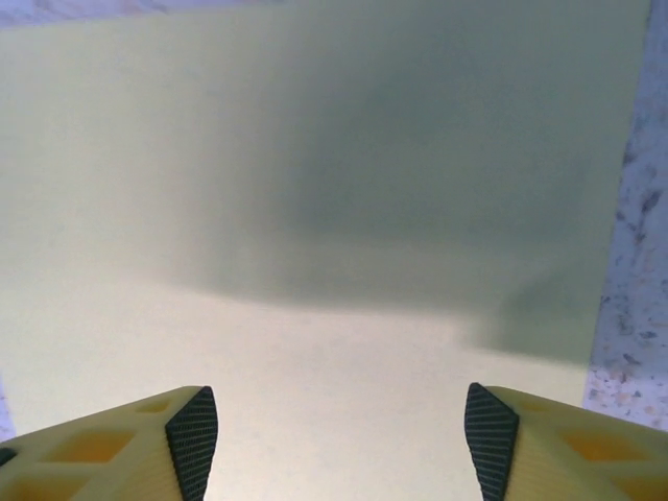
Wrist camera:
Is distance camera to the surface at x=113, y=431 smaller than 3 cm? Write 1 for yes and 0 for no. 0
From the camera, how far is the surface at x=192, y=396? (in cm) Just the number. 8
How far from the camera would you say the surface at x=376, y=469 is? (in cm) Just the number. 13
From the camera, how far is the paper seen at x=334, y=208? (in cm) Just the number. 11
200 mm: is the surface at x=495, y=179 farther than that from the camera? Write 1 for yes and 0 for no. 0
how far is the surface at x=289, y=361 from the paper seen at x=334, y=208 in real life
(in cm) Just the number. 5
